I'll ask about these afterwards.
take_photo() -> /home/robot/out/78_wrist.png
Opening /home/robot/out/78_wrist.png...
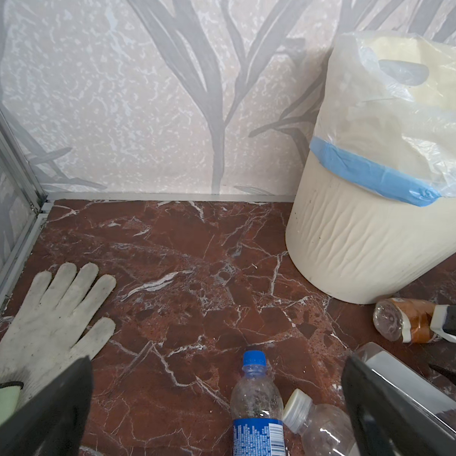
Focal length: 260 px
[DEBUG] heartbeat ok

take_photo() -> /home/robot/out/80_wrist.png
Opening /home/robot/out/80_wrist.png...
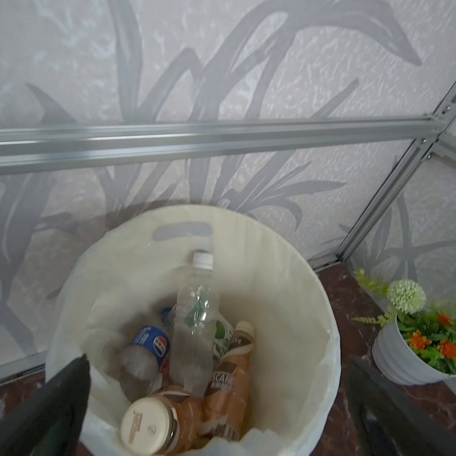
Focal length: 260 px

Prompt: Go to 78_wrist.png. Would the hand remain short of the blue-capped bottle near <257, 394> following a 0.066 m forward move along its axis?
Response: Yes.

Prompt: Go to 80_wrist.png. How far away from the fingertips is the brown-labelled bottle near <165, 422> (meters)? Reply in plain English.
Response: 0.120 m from the fingertips.

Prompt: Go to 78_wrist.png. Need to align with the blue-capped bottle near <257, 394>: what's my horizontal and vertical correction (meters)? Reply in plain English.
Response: Just 0.048 m to the right and 0.204 m down.

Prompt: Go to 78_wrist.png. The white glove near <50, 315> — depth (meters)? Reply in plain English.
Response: Depth: 0.374 m.

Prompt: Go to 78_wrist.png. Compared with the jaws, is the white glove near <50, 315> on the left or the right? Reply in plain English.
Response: The white glove near <50, 315>? left.

